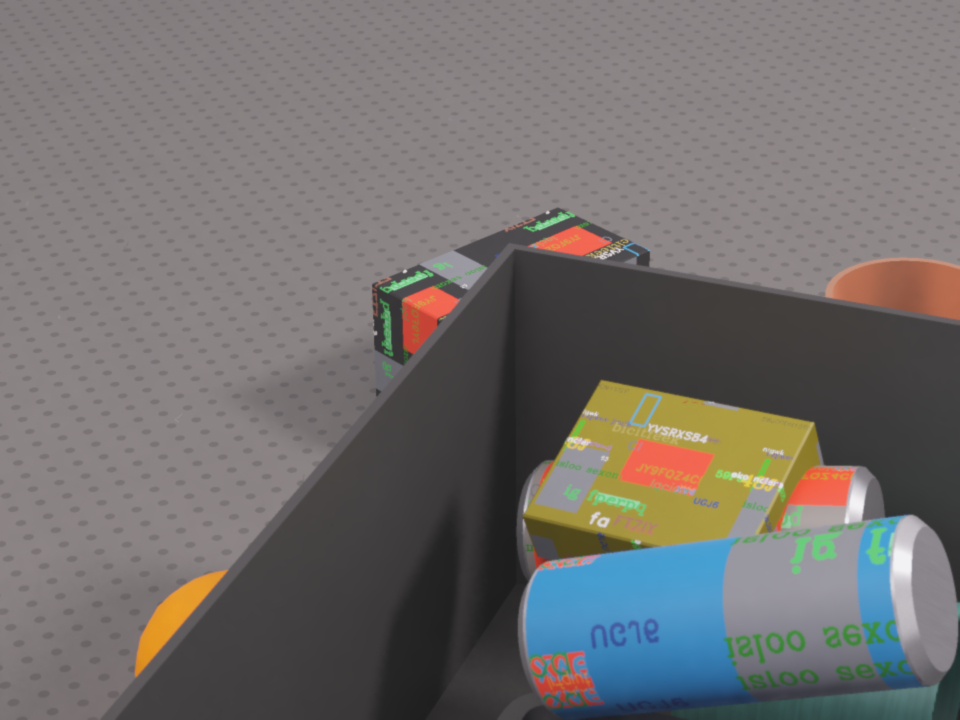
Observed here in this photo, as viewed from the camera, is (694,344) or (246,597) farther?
(694,344)

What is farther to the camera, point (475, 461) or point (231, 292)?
point (231, 292)

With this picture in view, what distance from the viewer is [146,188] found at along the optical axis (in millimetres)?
1403

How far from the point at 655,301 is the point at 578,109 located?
0.575 m

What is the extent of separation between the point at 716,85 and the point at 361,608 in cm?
74.7

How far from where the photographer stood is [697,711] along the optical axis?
89.1cm

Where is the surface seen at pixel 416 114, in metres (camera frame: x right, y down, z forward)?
(-0.041, -0.158, 1.494)

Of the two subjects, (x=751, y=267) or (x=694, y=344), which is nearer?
(x=694, y=344)

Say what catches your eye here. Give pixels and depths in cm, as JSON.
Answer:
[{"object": "box", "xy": [666, 474], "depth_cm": 86.6}]

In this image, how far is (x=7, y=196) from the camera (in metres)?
1.395

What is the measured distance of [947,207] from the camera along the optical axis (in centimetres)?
136.7

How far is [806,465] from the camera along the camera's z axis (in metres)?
0.867

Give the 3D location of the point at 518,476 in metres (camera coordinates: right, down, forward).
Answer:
(0.017, 0.051, 1.007)

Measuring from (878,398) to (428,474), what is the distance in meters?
0.181

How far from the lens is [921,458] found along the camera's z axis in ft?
3.040

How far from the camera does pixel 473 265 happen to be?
3.793ft

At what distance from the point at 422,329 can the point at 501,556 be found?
0.156 meters

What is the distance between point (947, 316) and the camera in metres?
1.077
